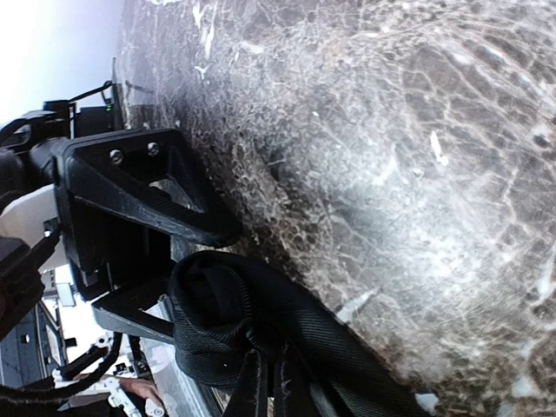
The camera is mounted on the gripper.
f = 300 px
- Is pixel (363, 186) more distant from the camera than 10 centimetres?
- No
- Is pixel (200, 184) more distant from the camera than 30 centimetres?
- No
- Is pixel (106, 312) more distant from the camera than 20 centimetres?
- No
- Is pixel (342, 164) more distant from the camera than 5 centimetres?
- Yes
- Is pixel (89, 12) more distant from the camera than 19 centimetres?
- Yes
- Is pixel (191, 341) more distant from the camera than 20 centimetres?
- No
